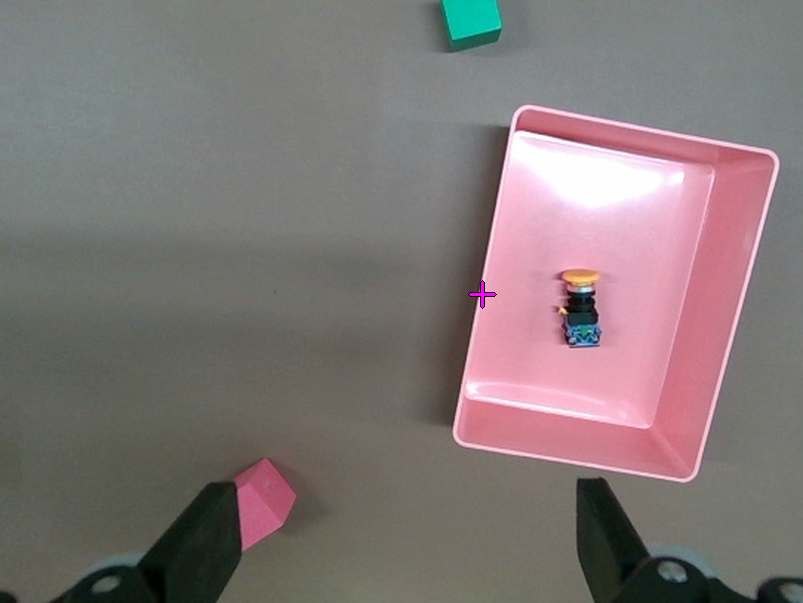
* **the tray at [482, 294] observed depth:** 22.7 in
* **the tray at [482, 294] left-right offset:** 2.0 in right
